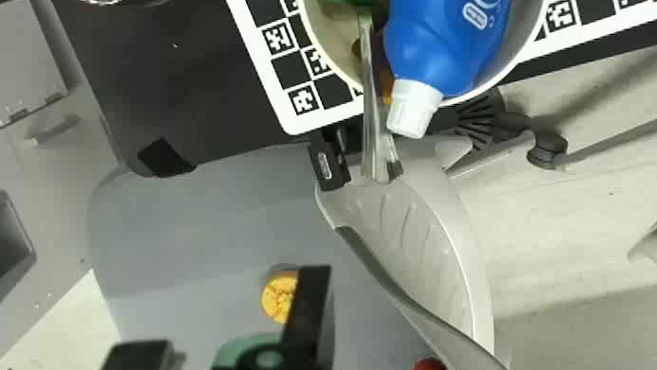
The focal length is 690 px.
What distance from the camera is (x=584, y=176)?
1.267m

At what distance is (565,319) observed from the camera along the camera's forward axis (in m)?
1.379

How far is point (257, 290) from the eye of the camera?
93.9cm

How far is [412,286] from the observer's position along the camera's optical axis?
0.617 meters

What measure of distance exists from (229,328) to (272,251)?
0.457ft

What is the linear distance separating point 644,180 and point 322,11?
1014mm

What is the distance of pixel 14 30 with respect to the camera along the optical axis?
108.6cm

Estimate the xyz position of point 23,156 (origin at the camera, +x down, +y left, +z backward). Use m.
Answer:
(-0.039, 0.438, -1.060)

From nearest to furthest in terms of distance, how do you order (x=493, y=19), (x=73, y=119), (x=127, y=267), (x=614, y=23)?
(x=493, y=19), (x=614, y=23), (x=127, y=267), (x=73, y=119)

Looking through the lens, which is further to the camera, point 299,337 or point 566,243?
point 566,243

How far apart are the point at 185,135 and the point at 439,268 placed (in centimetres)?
26.6

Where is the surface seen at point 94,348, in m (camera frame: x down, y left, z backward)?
(0.373, 0.527, -1.624)

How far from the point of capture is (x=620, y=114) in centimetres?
120.1

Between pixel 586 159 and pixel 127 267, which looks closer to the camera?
pixel 127 267

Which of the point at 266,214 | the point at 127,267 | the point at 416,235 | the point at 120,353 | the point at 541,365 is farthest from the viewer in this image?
the point at 541,365

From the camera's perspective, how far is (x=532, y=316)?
1.392 metres

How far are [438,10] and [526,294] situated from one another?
111.7 centimetres

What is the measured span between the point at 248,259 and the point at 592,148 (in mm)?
666

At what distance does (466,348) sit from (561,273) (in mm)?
957

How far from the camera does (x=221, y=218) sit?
35.78 inches

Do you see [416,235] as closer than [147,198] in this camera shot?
Yes

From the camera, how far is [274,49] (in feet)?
1.603

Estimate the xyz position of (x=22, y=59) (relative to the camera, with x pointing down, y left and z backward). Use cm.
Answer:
(-18.4, 44.8, -108.9)
